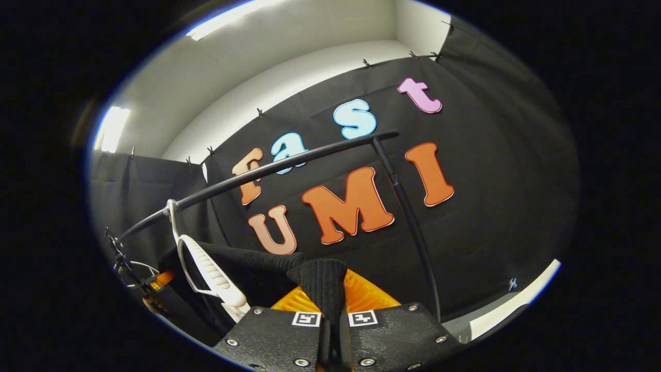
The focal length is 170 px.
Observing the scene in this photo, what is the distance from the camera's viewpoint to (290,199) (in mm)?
879

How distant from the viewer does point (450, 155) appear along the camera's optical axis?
65.8cm

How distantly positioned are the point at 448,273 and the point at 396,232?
1.506 feet

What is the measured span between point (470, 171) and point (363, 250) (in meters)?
0.732

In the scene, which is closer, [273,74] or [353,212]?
[353,212]

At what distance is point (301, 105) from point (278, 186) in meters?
0.604

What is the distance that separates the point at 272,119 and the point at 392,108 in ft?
2.501

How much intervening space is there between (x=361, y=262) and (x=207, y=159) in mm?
1478

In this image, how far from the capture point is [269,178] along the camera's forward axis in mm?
925

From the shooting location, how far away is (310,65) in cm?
153.7

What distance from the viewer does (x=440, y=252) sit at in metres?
0.654

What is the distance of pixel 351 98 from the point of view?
2.690ft

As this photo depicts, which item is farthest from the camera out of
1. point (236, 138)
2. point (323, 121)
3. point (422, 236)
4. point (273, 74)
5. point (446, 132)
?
point (273, 74)

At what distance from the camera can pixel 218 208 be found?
95.8 centimetres

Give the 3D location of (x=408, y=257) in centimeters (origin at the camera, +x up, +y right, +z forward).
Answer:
(-38.7, 39.0, 70.5)

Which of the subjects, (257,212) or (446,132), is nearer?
(446,132)

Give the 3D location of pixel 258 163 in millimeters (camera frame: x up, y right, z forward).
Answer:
(196, -467, 971)

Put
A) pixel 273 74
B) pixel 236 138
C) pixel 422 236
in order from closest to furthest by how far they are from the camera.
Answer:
pixel 422 236 < pixel 236 138 < pixel 273 74

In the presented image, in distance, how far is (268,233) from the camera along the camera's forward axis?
0.919 m

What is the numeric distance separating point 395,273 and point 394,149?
2.366 ft

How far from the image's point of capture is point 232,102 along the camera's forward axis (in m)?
1.625

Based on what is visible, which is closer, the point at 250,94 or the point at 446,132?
the point at 446,132

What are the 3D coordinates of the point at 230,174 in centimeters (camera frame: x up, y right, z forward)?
(12.3, -72.5, 102.6)
